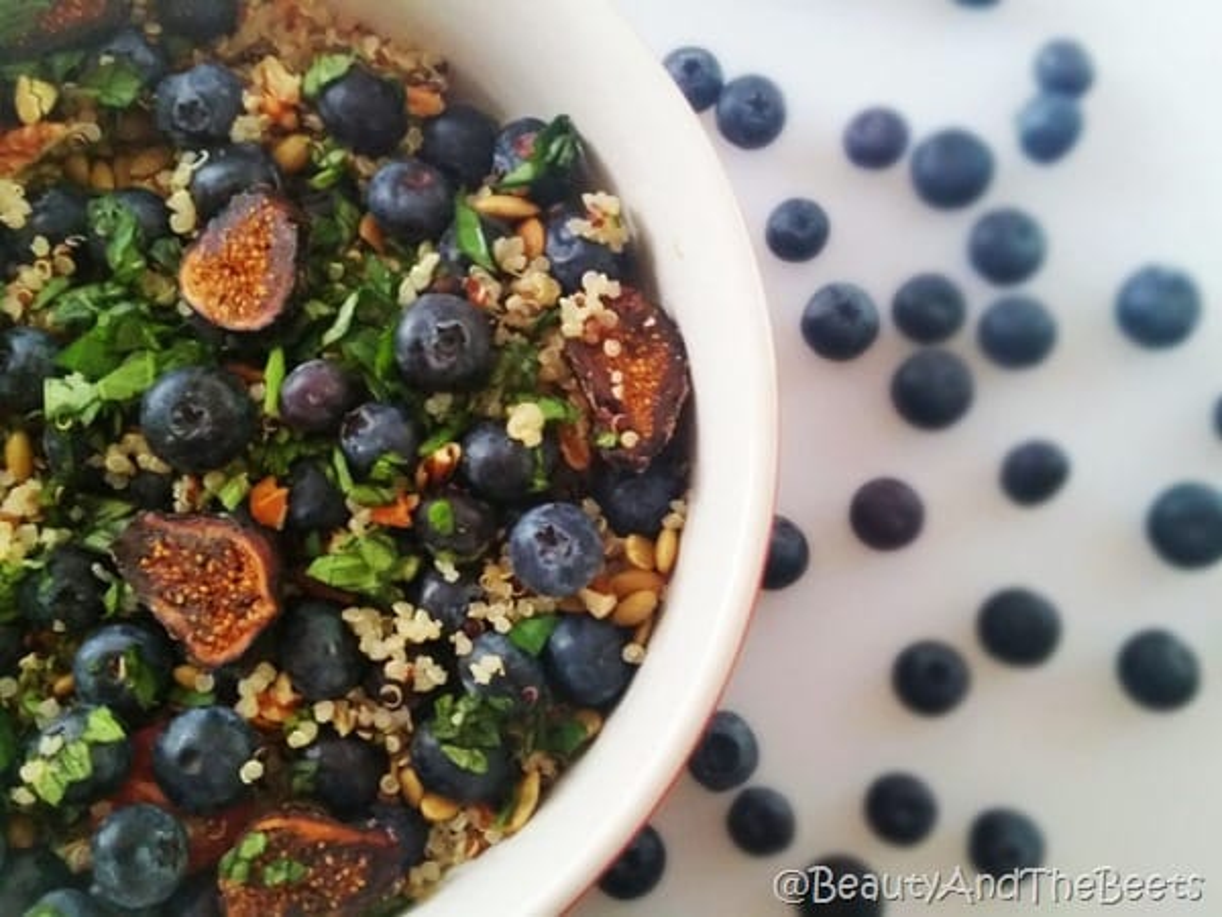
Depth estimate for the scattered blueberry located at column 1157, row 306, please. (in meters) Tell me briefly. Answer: Roughly 0.396 meters from the viewpoint.
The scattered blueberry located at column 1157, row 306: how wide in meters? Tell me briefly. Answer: Just about 0.013 meters.
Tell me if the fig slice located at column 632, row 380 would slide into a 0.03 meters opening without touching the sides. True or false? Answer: True
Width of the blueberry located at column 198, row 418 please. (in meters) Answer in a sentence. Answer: I'd put it at 0.016 meters.
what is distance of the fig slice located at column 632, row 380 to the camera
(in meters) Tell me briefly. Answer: Estimated at 0.345 meters.
